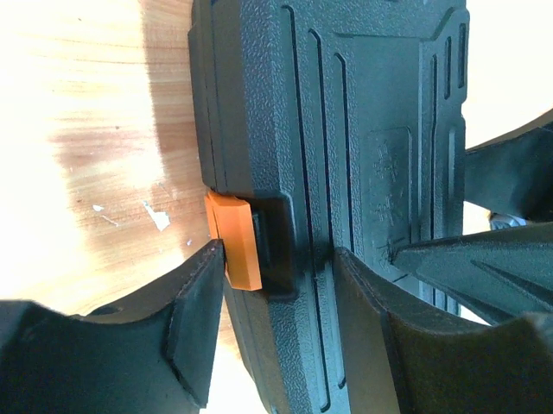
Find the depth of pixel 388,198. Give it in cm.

16.2 centimetres

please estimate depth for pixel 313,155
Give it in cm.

13.5 centimetres

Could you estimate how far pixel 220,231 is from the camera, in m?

0.135 metres

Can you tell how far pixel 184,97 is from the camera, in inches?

6.6 inches

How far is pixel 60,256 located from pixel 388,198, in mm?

152 millimetres

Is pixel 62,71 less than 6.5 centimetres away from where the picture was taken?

No

